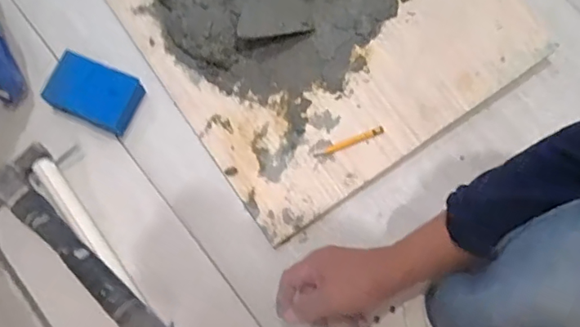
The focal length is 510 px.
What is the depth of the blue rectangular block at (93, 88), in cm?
65.7
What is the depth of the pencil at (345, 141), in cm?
63.4
